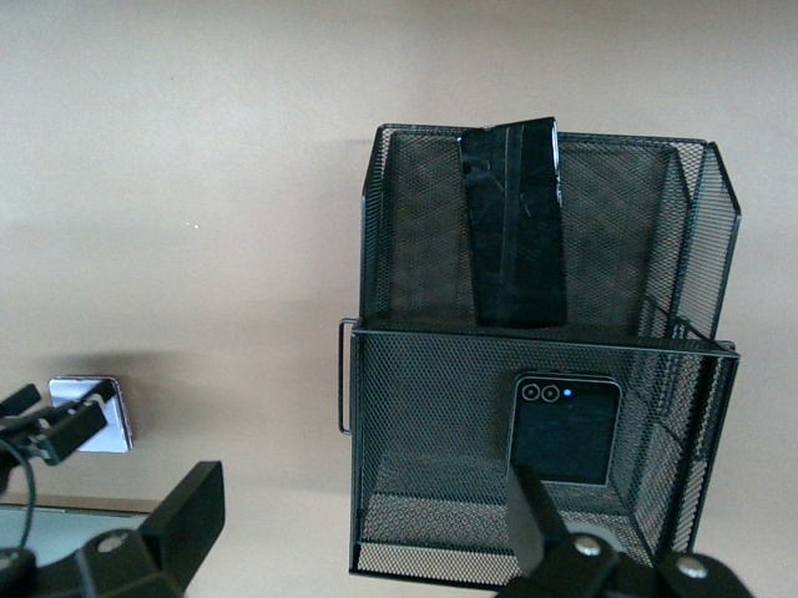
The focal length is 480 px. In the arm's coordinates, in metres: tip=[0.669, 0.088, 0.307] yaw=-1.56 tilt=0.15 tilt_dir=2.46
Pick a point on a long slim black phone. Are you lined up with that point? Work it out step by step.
Long slim black phone: pixel (514, 224)
Going straight down, the gripper lands at: (405, 338)
Gap right in the picture ≈ 0.078 m
Gap up in the picture ≈ 0.068 m
Picture right, in the arm's axes = (cos(yaw), sin(yaw)) = (cos(-1.56), sin(-1.56)) = (0.011, -1.000)
Picture up, in the arm's axes = (-sin(yaw), cos(yaw)) = (1.000, 0.011)
Move = gap right × picture right + gap up × picture up = 0.078 × (0.011, -1.000) + 0.068 × (1.000, 0.011) = (0.069, -0.077) m
Goal = tip + move = (0.669, 0.088) + (0.069, -0.077) = (0.738, 0.011) m
Distance to move = √(0.069² + (-0.077)²) = 0.103 m
Lined up (within 0.02 m)? 0.103 ≥ 0.02, so no
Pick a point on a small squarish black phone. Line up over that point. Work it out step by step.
Small squarish black phone: pixel (564, 430)
Going straight down, the gripper lands at: (405, 338)
Gap right in the picture ≈ 0.109 m
Gap up in the picture ≈ -0.070 m
Picture right, in the arm's axes = (cos(yaw), sin(yaw)) = (cos(-1.56), sin(-1.56)) = (0.011, -1.000)
Picture up, in the arm's axes = (-sin(yaw), cos(yaw)) = (1.000, 0.011)
Move = gap right × picture right + gap up × picture up = 0.109 × (0.011, -1.000) + (-0.070) × (1.000, 0.011) = (-0.069, -0.110) m
Goal = tip + move = (0.669, 0.088) + (-0.069, -0.110) = (0.600, -0.022) m
Distance to move = √((-0.069)² + (-0.110)²) = 0.130 m
Lined up already (within 0.02 m)? 0.130 ≥ 0.02, so no
